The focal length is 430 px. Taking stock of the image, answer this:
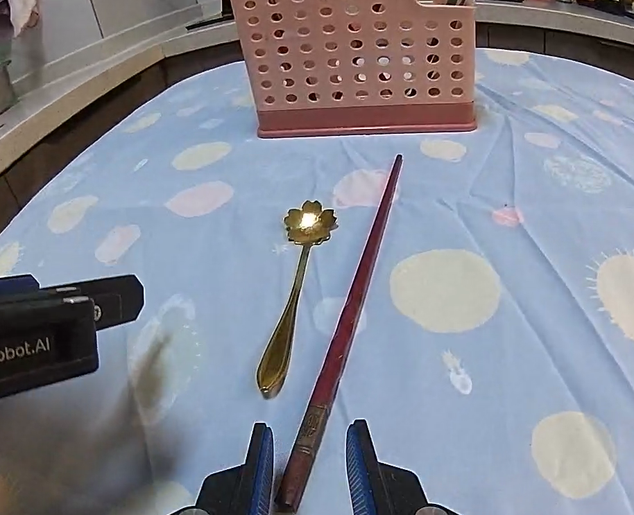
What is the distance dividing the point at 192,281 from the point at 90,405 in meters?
0.08

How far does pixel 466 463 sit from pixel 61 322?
5.13 inches

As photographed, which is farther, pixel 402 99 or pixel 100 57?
pixel 100 57

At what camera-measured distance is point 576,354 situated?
0.497ft

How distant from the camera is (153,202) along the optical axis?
0.30 meters

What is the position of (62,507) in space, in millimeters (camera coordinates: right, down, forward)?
(-101, 93, 125)

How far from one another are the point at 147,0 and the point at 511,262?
122.0cm

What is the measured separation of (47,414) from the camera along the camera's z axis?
0.16 m

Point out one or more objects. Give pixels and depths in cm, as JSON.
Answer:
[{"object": "gold spoon", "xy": [295, 310], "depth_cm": 19.3}, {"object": "pink perforated holder", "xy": [361, 67], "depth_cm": 31.1}, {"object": "dark red chopstick", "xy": [352, 310], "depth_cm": 18.6}]

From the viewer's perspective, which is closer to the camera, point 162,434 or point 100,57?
point 162,434

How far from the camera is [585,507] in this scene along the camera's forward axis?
103mm

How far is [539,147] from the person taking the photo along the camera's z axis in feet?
0.97

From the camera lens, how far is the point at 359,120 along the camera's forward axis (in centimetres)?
34.0

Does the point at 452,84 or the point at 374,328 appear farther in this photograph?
the point at 452,84

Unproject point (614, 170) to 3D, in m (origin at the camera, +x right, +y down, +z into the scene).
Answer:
(0.221, -0.075, 0.263)

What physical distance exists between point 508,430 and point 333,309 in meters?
0.09

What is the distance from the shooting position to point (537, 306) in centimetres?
17.5

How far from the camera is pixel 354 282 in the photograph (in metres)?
0.20
